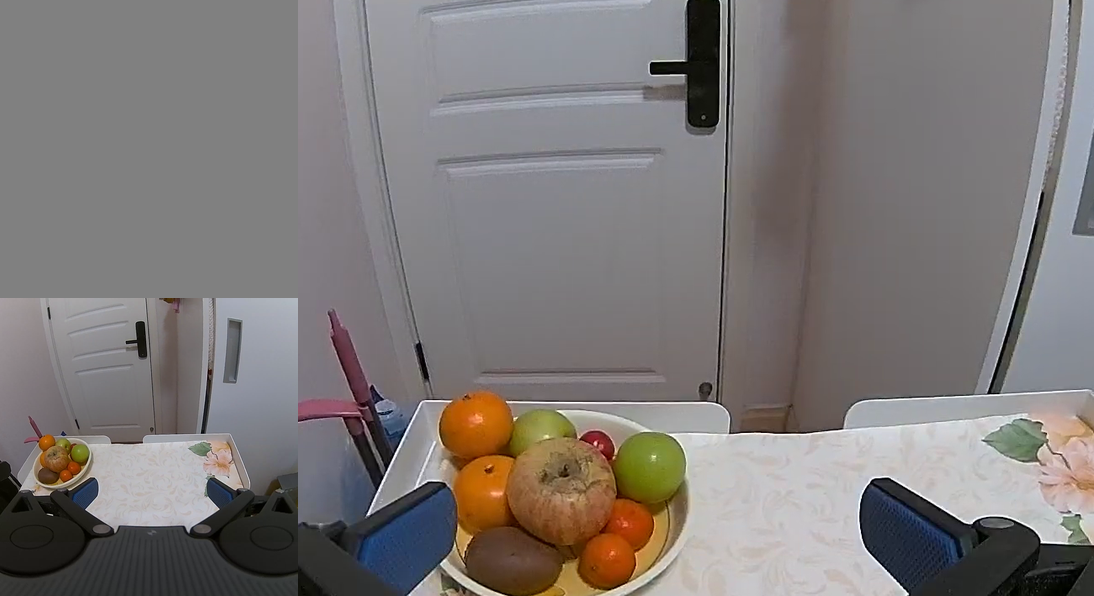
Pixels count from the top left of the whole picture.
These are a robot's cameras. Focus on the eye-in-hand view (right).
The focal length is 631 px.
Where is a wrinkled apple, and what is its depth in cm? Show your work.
Pixel: (562, 490)
Edges: (512, 467), (610, 514)
Size in the image = sqrt((610 - 512)**2 + (514 - 467)**2) = 109 px
Actual size ~ 7.1 cm
Distance from the camera = focal length * actual size / size in the image = 631 * 7.1 / 109 = 41.1 cm
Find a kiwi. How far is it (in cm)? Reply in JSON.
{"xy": [513, 561], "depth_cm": 39.1}
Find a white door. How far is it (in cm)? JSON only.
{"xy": [541, 99], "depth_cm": 123.7}
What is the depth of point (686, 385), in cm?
162.2
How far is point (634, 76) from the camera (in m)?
1.213
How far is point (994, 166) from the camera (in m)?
0.565
